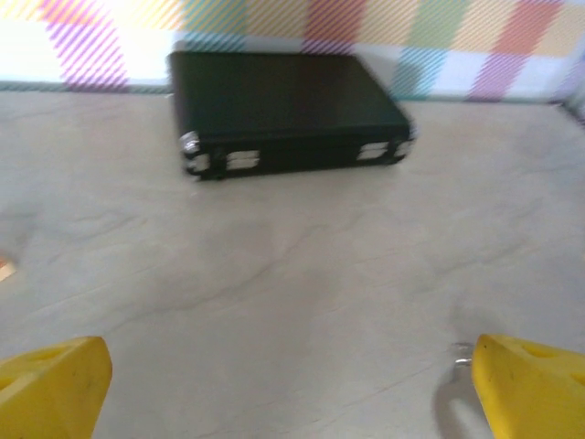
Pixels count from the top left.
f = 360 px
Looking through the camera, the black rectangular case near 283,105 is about 439 mm away.
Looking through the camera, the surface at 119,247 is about 353 mm away.
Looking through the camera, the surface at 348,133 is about 429 mm away.
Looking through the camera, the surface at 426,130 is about 583 mm away.
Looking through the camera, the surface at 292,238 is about 393 mm away.
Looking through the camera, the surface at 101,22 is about 474 mm away.
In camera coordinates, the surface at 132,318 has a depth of 309 mm.
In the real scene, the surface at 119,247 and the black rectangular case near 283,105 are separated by 248 mm, point to point.
